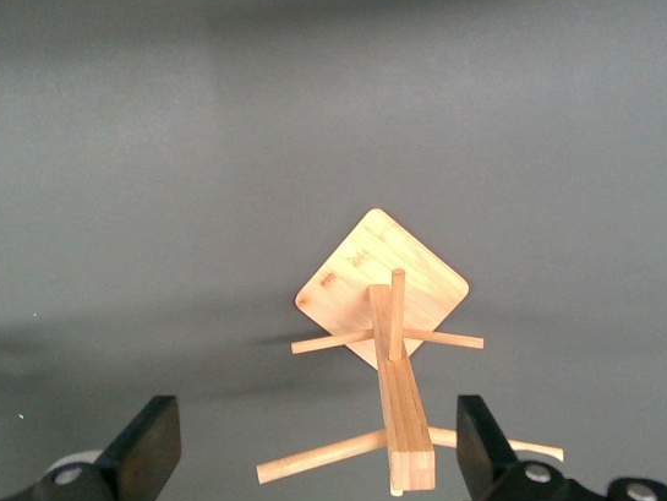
Q: How far from the wooden peg rack seen at (391, 354) is pixel (573, 126)?
(A) 15 in (B) 10 in (C) 4 in (D) 6 in
A: (A) 15 in
Q: How far from the camera would you say the wooden peg rack seen at (391, 354) is?
(A) 15 in (B) 35 in (C) 23 in
A: (A) 15 in
Q: Can you tell if pixel (331, 431) is closer to the camera than pixel (477, 128)?
(A) Yes (B) No
A: (B) No
Q: Which is the more distant of pixel (320, 312) and pixel (169, 441)?
(A) pixel (320, 312) (B) pixel (169, 441)
A: (A) pixel (320, 312)
